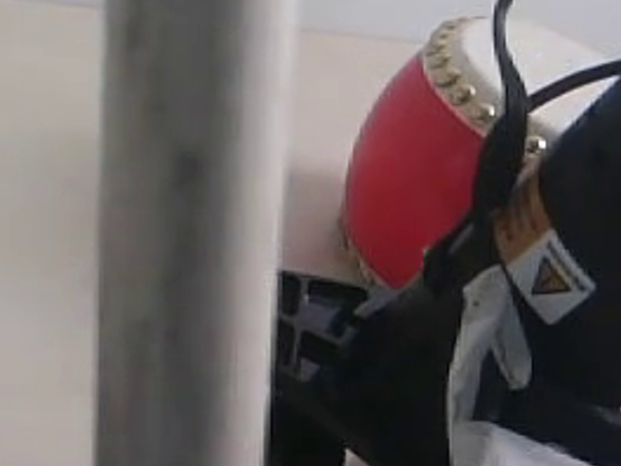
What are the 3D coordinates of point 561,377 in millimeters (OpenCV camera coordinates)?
(54, 32, 262)

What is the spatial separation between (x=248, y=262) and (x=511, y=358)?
18.3cm

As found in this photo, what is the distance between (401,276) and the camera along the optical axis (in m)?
0.503

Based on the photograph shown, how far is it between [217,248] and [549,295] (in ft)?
0.615

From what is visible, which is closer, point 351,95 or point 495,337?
point 495,337

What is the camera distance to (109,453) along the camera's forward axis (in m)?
0.085

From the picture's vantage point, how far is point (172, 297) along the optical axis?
8.1 cm

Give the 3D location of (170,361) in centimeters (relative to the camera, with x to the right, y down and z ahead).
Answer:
(-1.0, 0.9, 8.2)

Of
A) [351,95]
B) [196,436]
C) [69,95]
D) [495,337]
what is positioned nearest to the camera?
[196,436]

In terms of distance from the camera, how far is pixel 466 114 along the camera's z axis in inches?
18.70

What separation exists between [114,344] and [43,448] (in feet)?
1.019

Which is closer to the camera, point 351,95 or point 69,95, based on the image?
point 69,95

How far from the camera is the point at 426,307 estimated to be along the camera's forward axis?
0.943 feet

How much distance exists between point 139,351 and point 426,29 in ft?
2.346

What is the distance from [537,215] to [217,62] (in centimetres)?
19.3

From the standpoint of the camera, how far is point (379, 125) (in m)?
0.515

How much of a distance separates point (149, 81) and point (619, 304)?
18.8 centimetres

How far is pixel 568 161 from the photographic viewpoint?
0.848 ft

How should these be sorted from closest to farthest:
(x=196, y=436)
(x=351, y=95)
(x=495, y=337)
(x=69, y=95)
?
(x=196, y=436) → (x=495, y=337) → (x=69, y=95) → (x=351, y=95)

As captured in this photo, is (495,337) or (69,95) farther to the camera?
(69,95)

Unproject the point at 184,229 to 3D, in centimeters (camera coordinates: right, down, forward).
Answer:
(-0.9, 0.0, 8.0)

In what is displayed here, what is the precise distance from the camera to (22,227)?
18.40 inches

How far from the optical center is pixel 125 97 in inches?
3.08
